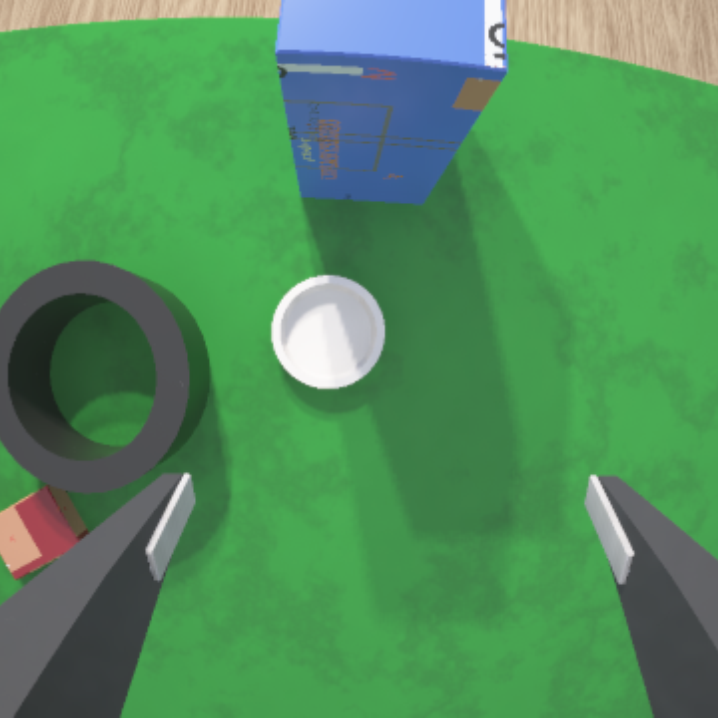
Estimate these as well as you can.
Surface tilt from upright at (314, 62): 2 degrees
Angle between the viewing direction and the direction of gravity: 3 degrees
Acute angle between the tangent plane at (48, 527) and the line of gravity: 90 degrees
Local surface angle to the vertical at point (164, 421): 90 degrees
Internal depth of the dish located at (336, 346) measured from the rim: 10 mm
